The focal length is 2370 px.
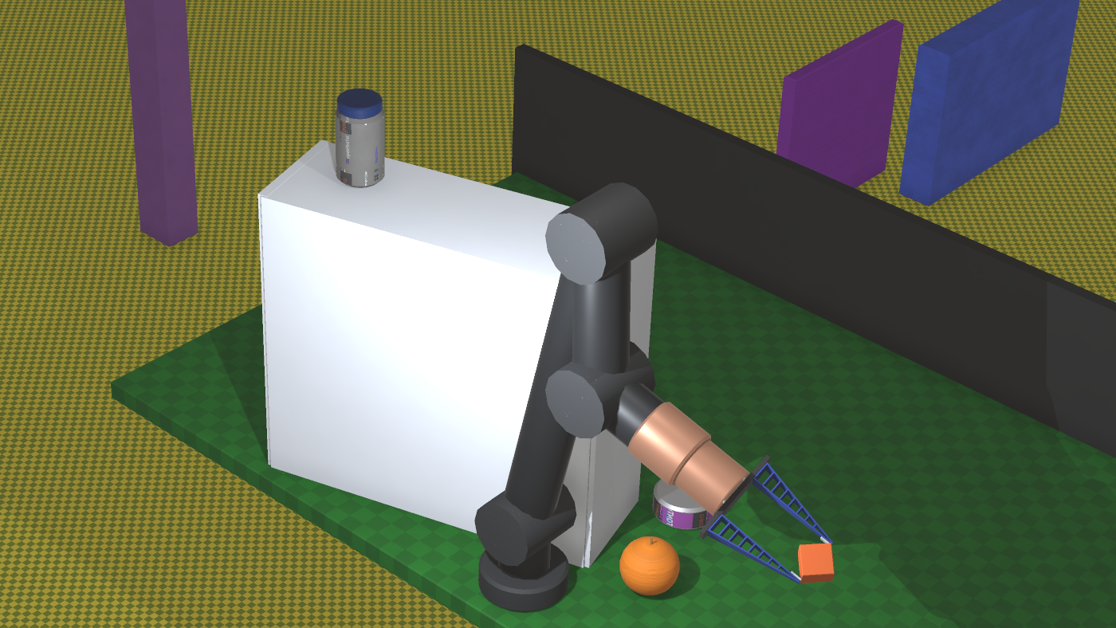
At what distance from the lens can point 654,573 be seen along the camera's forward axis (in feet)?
9.538

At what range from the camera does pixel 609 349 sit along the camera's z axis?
262.7 cm

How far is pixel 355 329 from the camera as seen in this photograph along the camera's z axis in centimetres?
295.8

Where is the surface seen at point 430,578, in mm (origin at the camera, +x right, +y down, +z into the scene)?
(-160, 332, 2962)

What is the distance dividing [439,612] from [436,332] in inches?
57.48

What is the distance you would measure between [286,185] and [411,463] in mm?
392

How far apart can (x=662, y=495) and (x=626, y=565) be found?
0.170 m

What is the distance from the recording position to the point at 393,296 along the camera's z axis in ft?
9.528

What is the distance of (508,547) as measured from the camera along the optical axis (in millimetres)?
2872

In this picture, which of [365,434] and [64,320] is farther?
[64,320]

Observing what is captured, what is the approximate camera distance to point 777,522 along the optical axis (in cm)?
308.3

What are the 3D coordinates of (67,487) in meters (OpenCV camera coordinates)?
(-0.940, 0.332, 4.535)

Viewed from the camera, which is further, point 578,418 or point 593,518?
point 593,518

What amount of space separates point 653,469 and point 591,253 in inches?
10.26

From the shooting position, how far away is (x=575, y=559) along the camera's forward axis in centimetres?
298.8

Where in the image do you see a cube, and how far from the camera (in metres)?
[815, 563], 2.582 metres

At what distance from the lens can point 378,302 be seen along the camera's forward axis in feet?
9.577

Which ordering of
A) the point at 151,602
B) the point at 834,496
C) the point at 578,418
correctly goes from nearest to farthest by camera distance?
the point at 578,418
the point at 834,496
the point at 151,602
